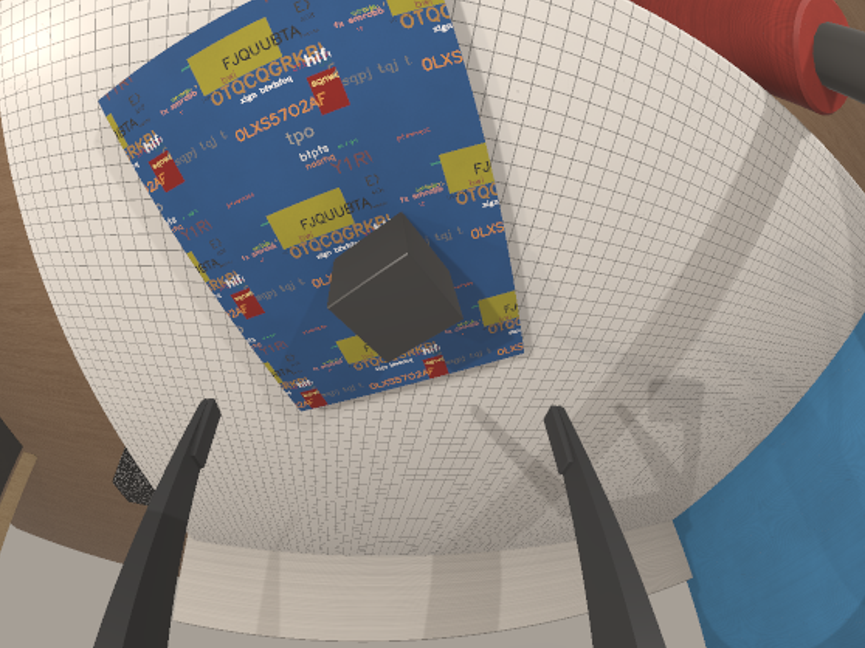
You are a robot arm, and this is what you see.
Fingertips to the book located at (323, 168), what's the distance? 5 inches
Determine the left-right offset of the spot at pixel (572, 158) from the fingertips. 4 inches to the right
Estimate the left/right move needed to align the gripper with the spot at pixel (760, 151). 10 inches to the right
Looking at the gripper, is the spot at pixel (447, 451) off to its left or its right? right
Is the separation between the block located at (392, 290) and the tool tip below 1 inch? no
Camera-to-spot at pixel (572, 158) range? 7 inches
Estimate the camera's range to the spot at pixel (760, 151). 6 inches
